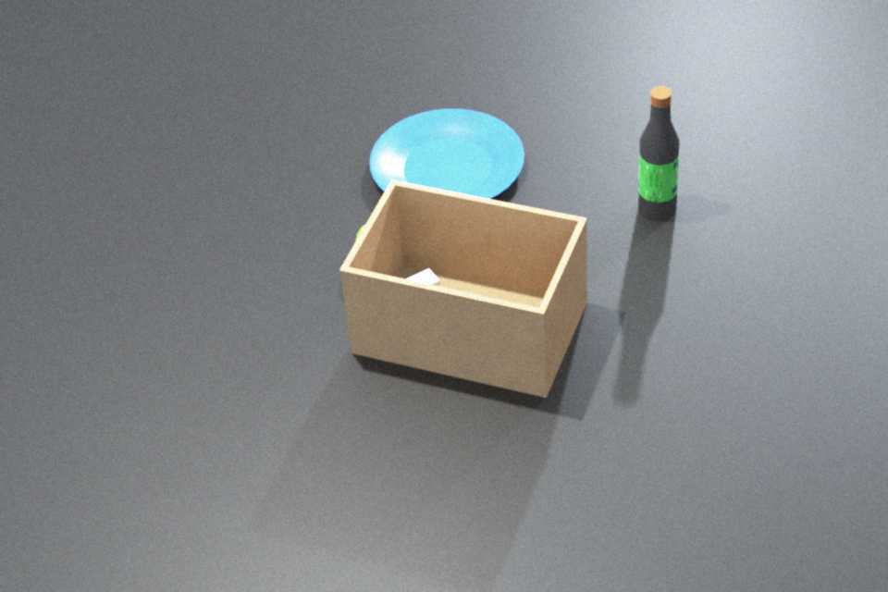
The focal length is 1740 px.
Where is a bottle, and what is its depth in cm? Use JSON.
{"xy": [659, 161], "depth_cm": 263.9}
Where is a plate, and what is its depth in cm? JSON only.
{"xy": [450, 153], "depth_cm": 286.8}
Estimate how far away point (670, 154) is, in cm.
263.3
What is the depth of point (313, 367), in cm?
254.9
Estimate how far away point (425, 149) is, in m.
2.879
